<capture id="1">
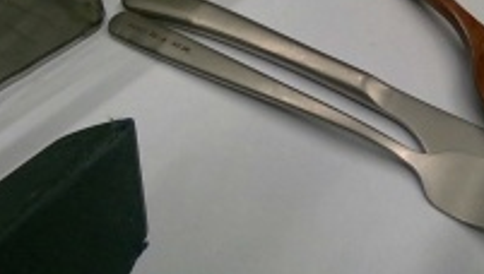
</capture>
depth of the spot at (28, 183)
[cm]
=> It's 7.3 cm away.
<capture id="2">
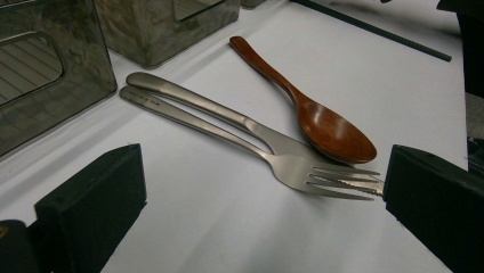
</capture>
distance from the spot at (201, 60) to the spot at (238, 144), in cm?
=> Around 11.0 cm.
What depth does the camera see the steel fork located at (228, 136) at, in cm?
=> Roughly 17.9 cm from the viewpoint.
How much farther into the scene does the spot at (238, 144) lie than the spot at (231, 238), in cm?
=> I'd say 4.1 cm.
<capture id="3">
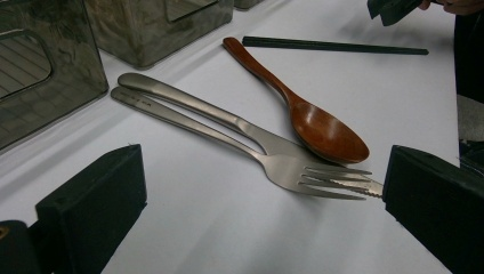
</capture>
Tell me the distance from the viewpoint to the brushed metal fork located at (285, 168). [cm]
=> Maybe 16.9 cm.
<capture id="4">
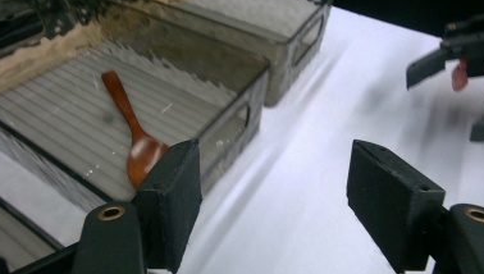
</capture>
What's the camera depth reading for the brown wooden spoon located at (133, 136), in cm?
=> Around 24.3 cm.
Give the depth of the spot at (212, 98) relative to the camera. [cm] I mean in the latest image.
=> Close to 28.6 cm.
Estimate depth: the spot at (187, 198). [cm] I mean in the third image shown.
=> The depth is 14.7 cm.
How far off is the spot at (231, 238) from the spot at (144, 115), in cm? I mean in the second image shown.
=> I'd say 11.2 cm.
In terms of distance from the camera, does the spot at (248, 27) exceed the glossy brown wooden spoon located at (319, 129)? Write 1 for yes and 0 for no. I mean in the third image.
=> 1
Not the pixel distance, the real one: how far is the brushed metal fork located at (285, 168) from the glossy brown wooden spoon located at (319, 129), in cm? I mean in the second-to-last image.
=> About 3.9 cm apart.
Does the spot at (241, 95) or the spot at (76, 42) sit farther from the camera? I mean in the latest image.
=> The spot at (76, 42), it's more distant.
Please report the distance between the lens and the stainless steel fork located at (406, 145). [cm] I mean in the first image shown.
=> 17.6 cm or so.
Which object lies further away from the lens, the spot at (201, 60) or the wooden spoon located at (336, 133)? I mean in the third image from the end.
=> The spot at (201, 60), I'd say.
